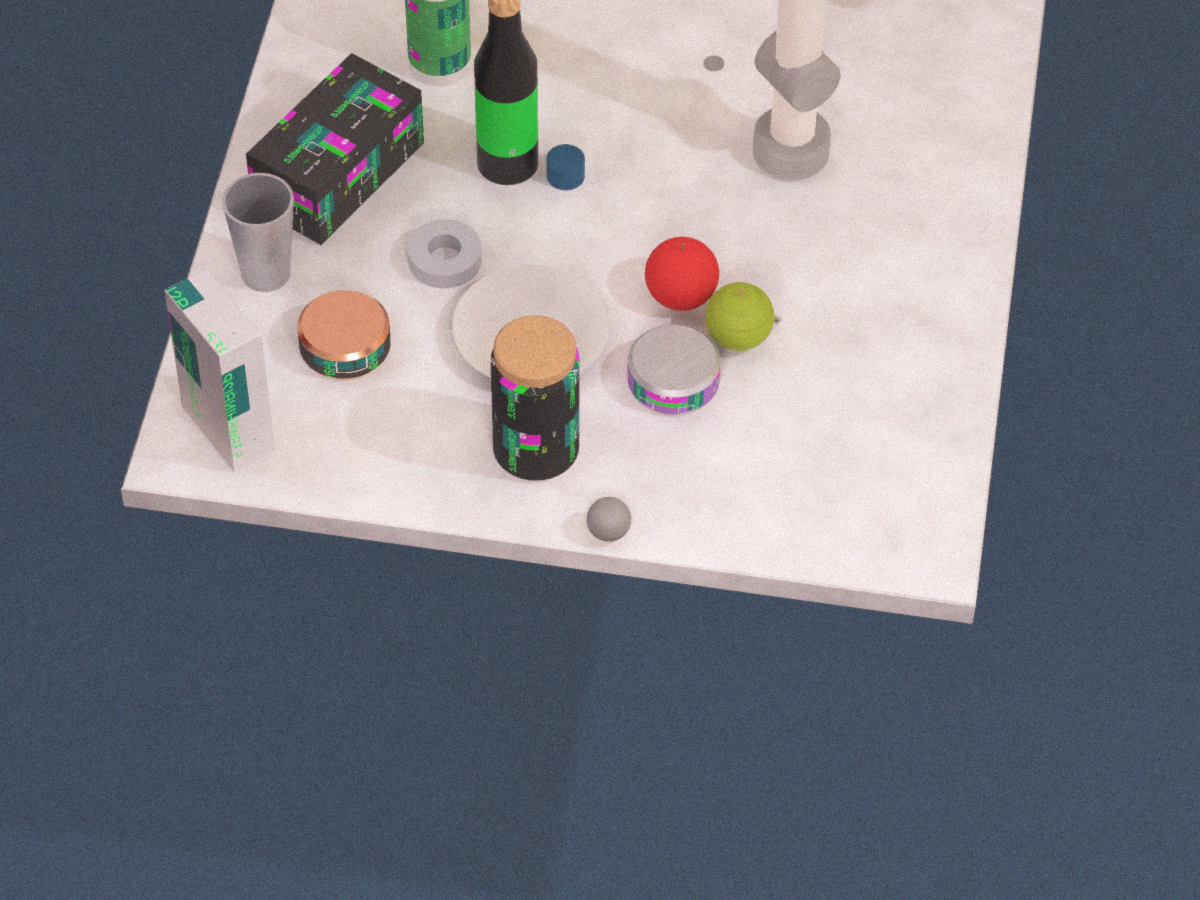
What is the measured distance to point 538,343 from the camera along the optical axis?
2878 mm

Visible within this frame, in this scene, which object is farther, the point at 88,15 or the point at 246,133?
the point at 88,15

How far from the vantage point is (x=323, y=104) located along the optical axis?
3148mm

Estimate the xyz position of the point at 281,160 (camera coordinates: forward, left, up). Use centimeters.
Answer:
(310.5, 30.0, 27.2)

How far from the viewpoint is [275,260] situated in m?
3.069

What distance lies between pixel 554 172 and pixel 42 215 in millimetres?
1067

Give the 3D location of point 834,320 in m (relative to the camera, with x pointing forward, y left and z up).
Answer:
(3.091, -0.220, 0.121)

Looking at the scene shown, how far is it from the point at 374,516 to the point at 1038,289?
127.7cm

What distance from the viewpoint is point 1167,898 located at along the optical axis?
3464 millimetres

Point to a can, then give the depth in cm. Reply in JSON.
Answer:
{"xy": [673, 369], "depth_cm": 300.9}

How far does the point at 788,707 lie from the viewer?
3.604 meters

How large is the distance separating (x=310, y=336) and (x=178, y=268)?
0.985 m

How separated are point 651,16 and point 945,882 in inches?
37.67

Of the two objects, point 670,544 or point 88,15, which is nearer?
point 670,544

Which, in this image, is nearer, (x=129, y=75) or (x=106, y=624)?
(x=106, y=624)

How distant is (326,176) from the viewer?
309.3cm

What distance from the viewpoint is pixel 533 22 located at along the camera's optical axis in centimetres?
332.3

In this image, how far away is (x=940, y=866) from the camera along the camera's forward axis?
11.434 feet
